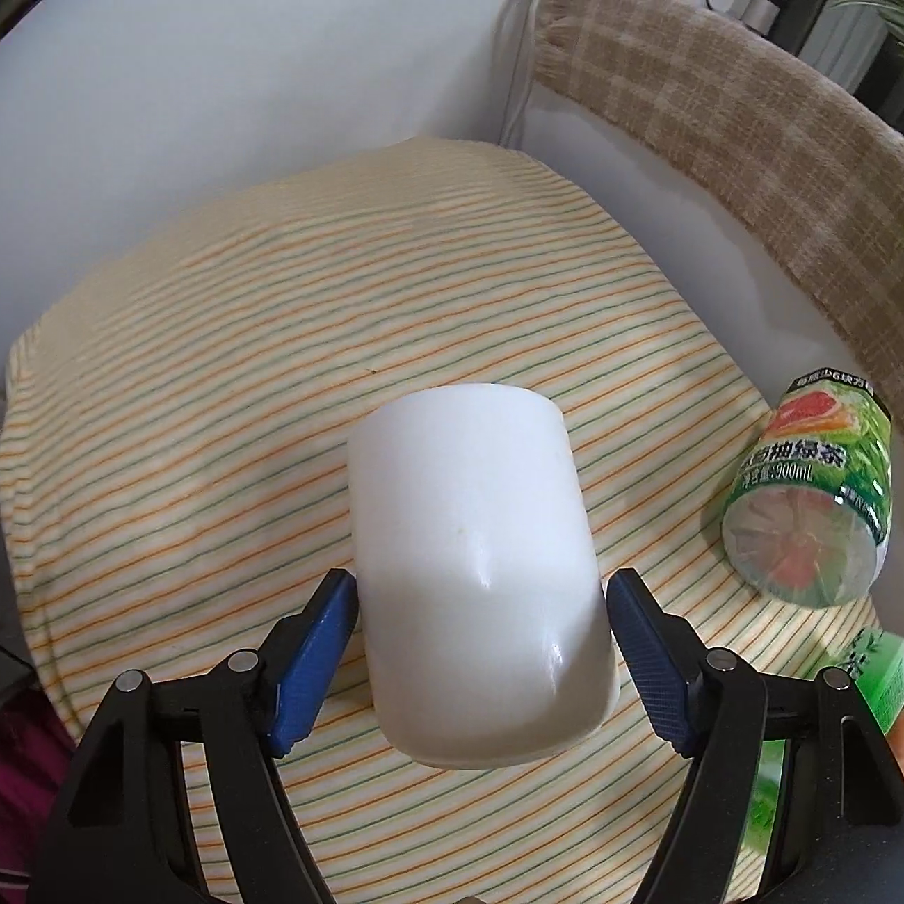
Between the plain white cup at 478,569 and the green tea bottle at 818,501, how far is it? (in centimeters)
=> around 13.2 cm
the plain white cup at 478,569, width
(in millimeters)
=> around 64 mm
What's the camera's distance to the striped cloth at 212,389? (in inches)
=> around 7.0 in
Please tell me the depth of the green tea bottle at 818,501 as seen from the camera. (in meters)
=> around 0.125 m
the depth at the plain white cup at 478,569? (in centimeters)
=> around 9.6 cm
